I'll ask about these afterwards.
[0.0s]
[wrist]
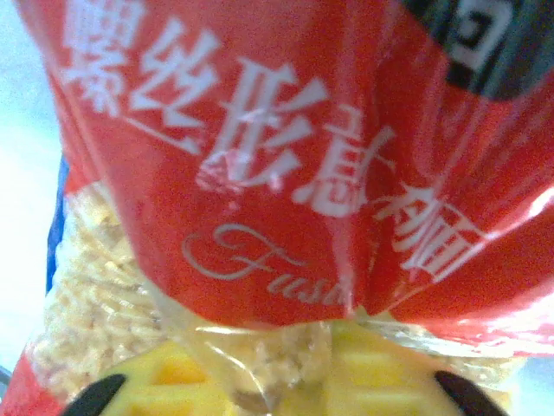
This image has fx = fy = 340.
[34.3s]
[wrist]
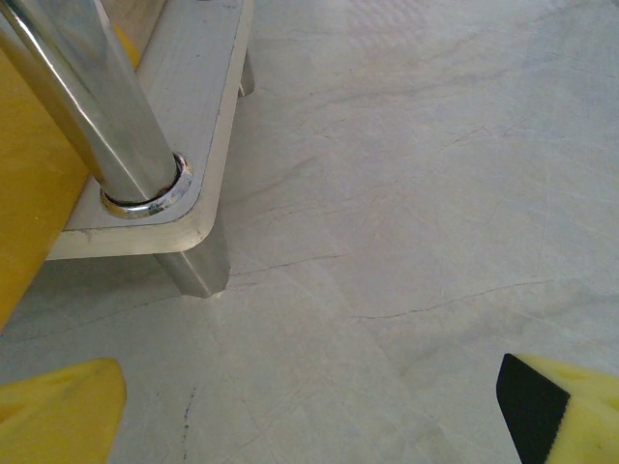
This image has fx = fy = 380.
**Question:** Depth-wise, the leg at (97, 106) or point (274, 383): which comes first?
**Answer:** the leg at (97, 106)

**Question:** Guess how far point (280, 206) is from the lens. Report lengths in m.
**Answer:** around 0.202 m

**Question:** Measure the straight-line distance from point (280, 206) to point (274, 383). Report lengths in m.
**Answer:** around 0.090 m

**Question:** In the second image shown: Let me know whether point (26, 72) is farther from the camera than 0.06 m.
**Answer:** yes

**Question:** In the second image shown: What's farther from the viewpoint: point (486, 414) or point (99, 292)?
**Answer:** point (99, 292)

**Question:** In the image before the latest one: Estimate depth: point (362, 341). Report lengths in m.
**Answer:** around 0.075 m

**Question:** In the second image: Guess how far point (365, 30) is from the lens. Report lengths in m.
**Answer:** around 0.306 m

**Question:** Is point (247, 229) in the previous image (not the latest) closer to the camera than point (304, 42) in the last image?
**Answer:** yes

